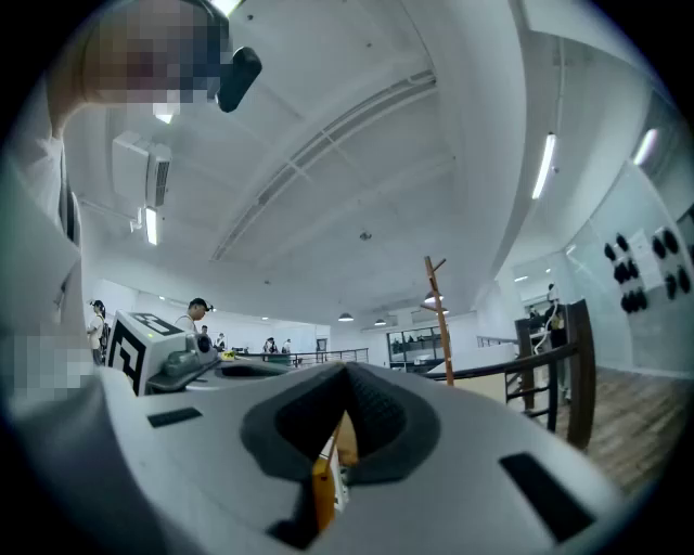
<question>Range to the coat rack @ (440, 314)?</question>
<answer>Approx. 0.76 m.</answer>
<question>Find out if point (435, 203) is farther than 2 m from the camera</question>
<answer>Yes.</answer>
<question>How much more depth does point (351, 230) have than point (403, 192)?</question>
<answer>Approx. 0.90 m.</answer>
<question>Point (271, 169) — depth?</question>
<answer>Approx. 1.84 m.</answer>
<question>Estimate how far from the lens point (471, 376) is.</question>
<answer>Approx. 0.82 m.</answer>
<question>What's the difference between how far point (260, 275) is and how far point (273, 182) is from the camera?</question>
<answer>Approx. 2.57 m.</answer>
